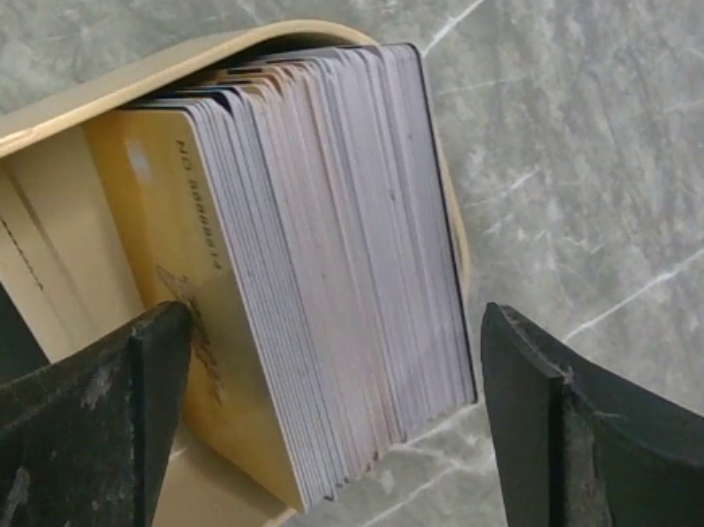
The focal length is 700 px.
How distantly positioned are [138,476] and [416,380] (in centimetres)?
6.3

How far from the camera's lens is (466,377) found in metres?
0.164

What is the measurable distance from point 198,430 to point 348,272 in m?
0.068

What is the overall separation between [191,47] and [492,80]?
12.6 cm

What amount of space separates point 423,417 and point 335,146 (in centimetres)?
6.6

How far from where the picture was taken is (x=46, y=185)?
0.154 metres

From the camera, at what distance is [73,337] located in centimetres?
16.5

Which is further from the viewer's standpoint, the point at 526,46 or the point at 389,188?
the point at 526,46

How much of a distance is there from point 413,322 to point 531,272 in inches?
5.10

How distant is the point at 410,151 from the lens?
14.1 cm

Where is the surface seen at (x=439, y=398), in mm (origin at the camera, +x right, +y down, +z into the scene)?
(20, 31, 161)

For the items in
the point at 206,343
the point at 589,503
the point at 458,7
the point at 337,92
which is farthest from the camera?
the point at 458,7

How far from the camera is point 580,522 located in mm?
82

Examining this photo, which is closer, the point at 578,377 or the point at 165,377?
the point at 578,377

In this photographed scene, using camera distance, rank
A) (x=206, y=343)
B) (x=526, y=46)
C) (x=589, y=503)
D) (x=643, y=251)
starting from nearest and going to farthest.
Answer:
(x=589, y=503), (x=206, y=343), (x=526, y=46), (x=643, y=251)

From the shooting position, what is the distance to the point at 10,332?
0.512 ft

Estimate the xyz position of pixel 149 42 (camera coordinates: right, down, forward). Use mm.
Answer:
(-48, -53, 166)

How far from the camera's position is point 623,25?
27.2 cm

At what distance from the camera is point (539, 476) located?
9.9 cm

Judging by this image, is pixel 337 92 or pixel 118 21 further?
pixel 118 21

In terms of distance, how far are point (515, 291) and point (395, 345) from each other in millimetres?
128

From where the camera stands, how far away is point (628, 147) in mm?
290

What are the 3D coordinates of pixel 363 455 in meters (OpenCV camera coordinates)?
(0.002, 0.040, 0.150)
